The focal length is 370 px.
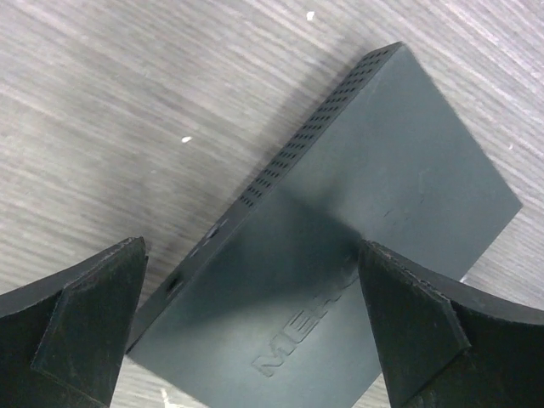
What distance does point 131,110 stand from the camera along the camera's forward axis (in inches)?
5.48

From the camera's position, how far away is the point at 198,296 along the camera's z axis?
0.134 meters

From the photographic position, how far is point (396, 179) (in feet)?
0.490

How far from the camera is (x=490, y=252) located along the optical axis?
20.9 cm

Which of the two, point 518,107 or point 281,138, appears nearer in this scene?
point 281,138

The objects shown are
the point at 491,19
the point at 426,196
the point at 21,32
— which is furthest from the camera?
the point at 491,19

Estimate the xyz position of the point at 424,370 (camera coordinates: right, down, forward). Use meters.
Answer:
(0.038, 0.042, 0.093)

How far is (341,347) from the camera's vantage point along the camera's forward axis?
0.516 feet

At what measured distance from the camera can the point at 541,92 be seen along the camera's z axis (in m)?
0.198

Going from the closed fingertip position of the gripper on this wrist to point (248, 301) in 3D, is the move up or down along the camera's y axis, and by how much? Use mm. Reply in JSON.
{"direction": "down", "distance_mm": 19}

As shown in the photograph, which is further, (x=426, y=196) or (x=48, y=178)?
(x=426, y=196)

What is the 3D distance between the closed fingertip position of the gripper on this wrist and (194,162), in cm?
4.3

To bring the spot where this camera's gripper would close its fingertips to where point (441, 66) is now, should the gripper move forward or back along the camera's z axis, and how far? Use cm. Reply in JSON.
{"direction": "forward", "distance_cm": 2.8}

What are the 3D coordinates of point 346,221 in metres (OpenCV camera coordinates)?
(0.029, 0.007, 0.147)

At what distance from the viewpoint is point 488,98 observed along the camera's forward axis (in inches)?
7.41

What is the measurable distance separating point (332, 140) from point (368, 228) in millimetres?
39

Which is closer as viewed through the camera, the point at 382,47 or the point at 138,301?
the point at 138,301

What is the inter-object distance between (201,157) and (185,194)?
16 millimetres

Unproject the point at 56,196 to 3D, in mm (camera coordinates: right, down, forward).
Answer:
(-83, -3, 137)

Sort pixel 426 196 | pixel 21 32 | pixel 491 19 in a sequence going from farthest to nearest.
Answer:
1. pixel 491 19
2. pixel 426 196
3. pixel 21 32

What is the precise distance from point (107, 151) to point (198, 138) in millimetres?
36

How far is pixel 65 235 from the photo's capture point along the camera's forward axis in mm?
140

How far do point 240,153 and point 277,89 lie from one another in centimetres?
3.1

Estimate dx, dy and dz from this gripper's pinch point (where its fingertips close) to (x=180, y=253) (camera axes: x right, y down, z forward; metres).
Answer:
(-0.030, 0.002, 0.007)

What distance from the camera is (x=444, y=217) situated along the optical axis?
6.29 inches

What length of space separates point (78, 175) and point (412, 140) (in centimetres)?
13.1
